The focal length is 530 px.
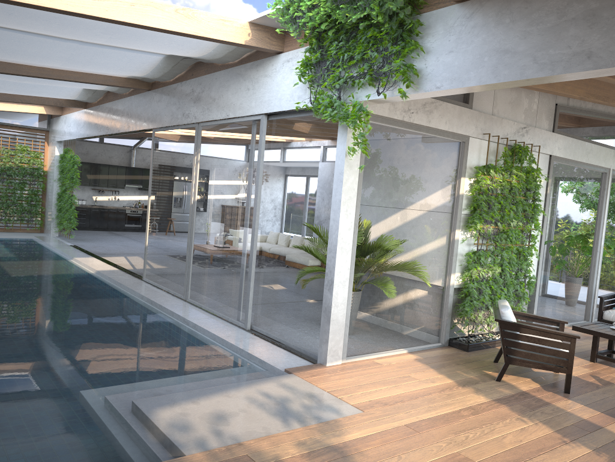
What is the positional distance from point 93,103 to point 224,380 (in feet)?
31.5

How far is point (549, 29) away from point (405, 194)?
261 cm

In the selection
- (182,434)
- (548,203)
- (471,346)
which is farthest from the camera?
(548,203)

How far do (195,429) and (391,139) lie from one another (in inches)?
142

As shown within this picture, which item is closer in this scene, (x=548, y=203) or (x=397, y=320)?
(x=397, y=320)

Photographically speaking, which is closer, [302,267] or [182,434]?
[182,434]

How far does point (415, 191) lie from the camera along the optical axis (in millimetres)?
6177

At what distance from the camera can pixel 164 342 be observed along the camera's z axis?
6172mm

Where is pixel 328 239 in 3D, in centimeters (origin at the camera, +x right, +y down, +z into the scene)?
(22, 8, 556)

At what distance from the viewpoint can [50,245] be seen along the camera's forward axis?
44.3 ft

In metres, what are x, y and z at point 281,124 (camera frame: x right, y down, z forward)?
(-0.32, -1.29, 6.48)

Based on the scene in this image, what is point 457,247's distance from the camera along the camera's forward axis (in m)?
6.70

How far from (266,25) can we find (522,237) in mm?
4352

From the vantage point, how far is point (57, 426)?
3880 millimetres

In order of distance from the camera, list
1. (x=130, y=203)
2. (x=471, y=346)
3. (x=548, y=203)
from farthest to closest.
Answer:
(x=130, y=203)
(x=548, y=203)
(x=471, y=346)

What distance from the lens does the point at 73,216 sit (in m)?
14.5

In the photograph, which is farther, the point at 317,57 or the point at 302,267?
the point at 302,267

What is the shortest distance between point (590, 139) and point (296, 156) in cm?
531

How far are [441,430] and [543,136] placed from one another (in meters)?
5.07

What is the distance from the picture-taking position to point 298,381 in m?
5.01

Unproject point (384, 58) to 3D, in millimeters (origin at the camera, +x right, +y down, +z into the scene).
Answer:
(696, -1570, 4842)

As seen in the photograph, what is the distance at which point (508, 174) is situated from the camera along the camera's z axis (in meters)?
6.89

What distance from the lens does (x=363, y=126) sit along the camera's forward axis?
4858 millimetres
